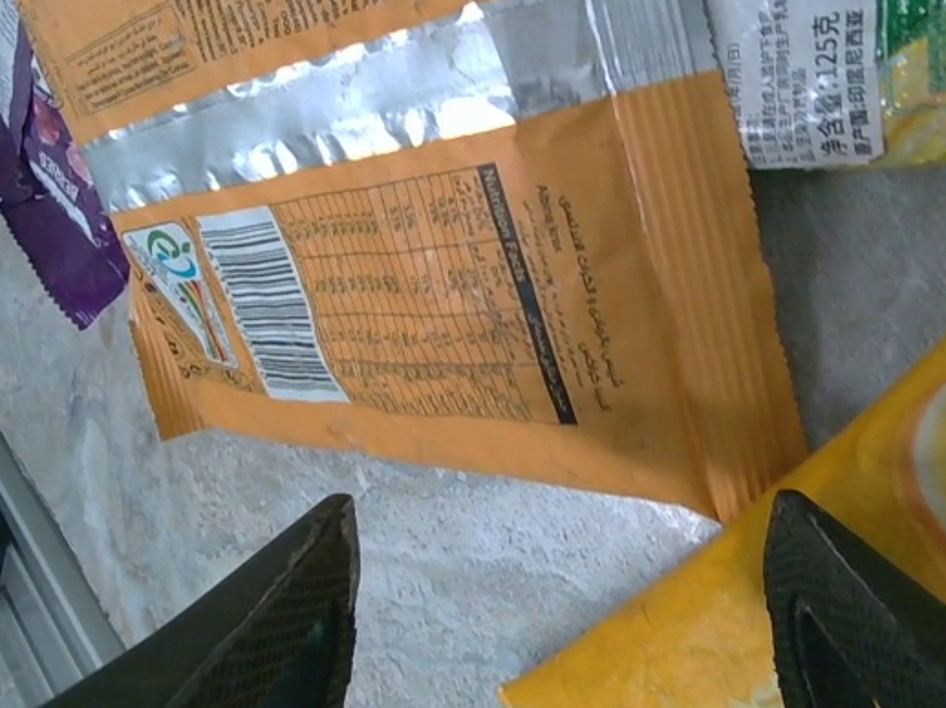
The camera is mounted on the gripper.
Depth-wise, along the approach, the orange packet located at column 505, row 288 lies in front of the fingers by 29 mm.
Per the wrist feed, pointing the jaws at the orange packet located at column 505, row 288 needs a move up.
